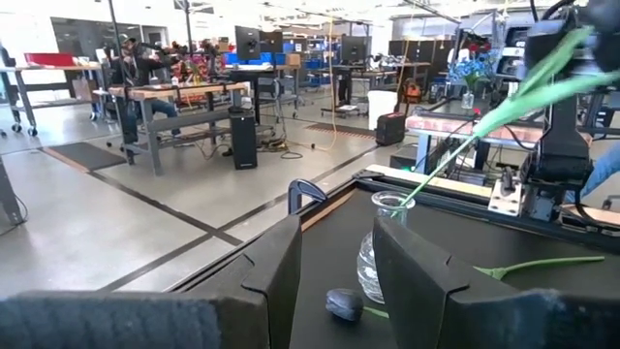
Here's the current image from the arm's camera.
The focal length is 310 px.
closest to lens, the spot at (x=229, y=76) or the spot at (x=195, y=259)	The spot at (x=195, y=259).
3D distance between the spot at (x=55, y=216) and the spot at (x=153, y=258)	1.17 m.
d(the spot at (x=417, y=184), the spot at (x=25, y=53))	5.51 m.
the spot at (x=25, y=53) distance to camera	4.11 m.
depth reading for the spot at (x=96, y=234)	2.22 m.
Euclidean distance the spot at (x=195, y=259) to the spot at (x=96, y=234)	0.88 m.
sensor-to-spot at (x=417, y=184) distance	0.71 m.
